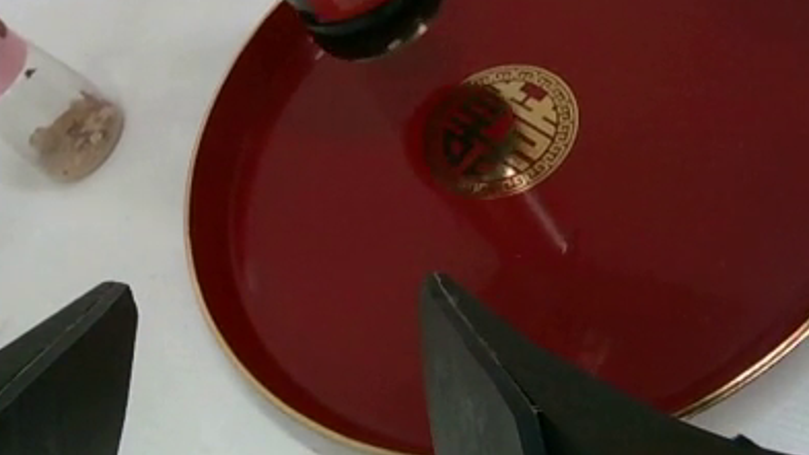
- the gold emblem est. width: 6.7 centimetres.
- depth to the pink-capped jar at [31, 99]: 45.4 centimetres.
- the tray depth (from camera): 32.0 centimetres.
